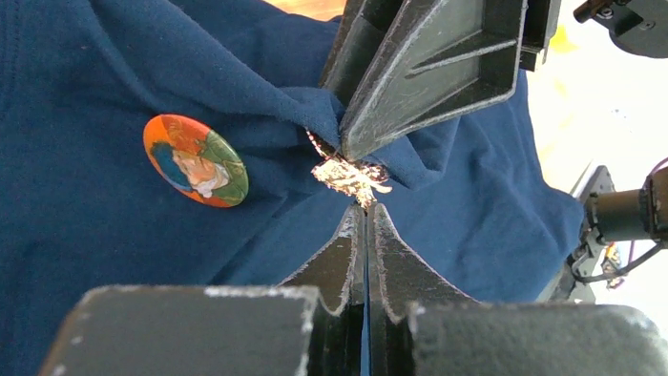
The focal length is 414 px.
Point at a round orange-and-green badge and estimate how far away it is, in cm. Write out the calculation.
Location: (195, 160)
Edge pixels: (149, 121), (243, 200)
Apparent size = sqrt((243 - 149)**2 + (200 - 121)**2) = 123 px
True size ~ 4.9 cm
Distance = focal length * true size / apparent size = 414 * 4.9 / 123 = 16.5 cm
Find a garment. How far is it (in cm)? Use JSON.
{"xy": [74, 216], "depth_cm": 16.8}
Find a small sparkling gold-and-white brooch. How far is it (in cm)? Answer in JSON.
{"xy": [349, 174], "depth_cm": 14.5}
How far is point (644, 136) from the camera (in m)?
0.749
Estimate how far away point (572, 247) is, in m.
0.381
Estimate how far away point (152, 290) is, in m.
0.035
